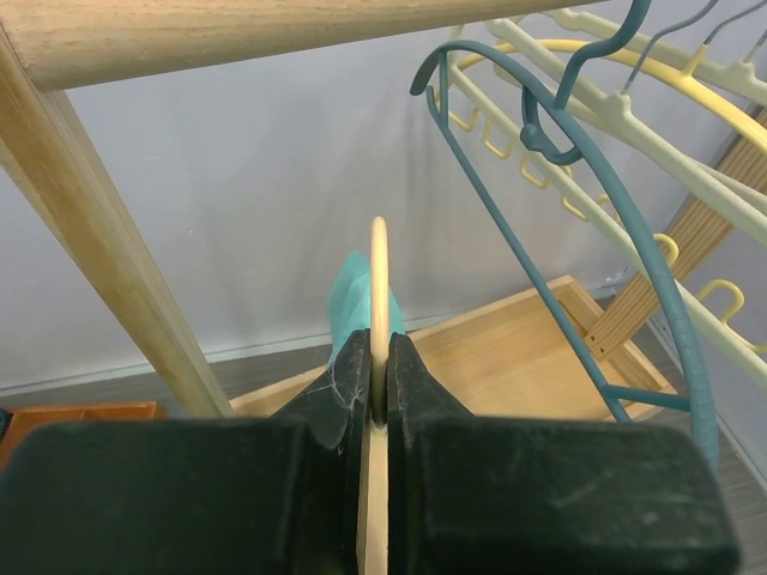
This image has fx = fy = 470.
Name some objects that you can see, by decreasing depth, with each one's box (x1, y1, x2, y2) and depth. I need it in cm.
blue plastic hanger: [410, 41, 718, 470]; 46.4 cm
white plastic hanger: [543, 8, 767, 107]; 28.6 cm
yellow plastic hanger: [459, 40, 767, 155]; 26.3 cm
blue plastic hanger: [520, 0, 652, 165]; 26.2 cm
white plastic hanger: [487, 19, 767, 248]; 25.7 cm
white plastic hanger: [451, 63, 767, 389]; 25.0 cm
wooden clothes rack: [0, 0, 584, 417]; 12.2 cm

